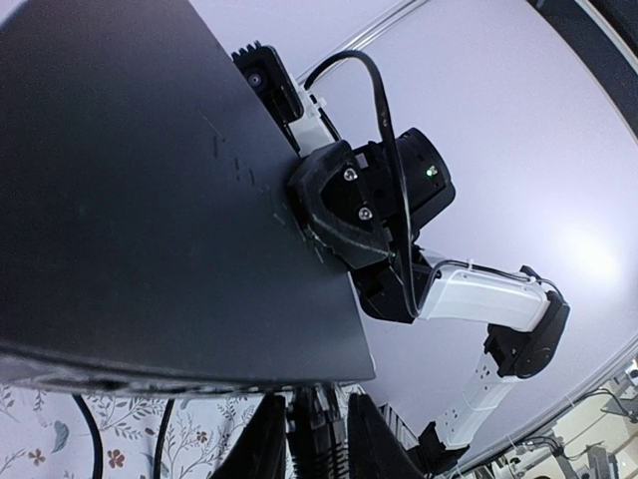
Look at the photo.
1. I'd like to know which is nearer the camera: pixel (487, 261) or the switch near (151, 200). Tell me briefly.
The switch near (151, 200).
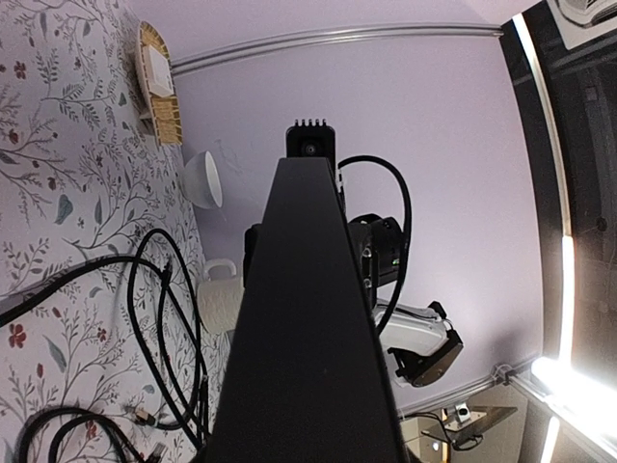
2. I'd like to know which is nearer the camera: pixel (270, 116) or the white bowl near (204, 178). Tell me briefly.
The white bowl near (204, 178).
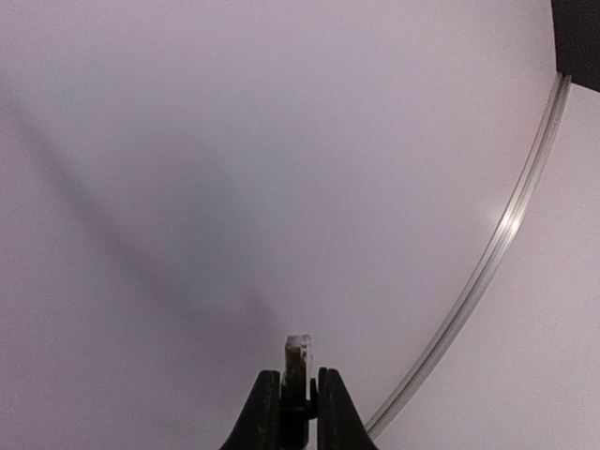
3. I'd like to know which is nearer the camera: pixel (460, 395) or pixel (511, 412). Tell me briefly.
Pixel (511, 412).
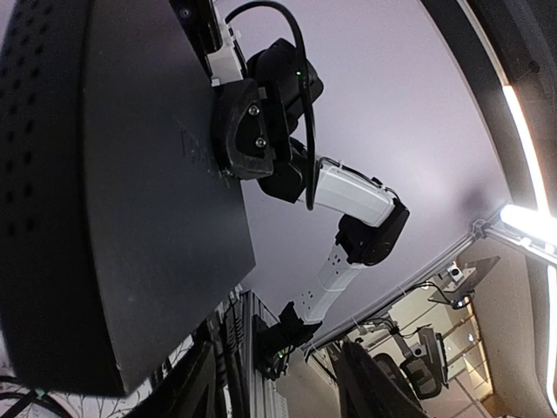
4. I'd like to know which is nearer the camera: pixel (504, 117) or pixel (276, 255). Tell me briefly.
Pixel (276, 255).
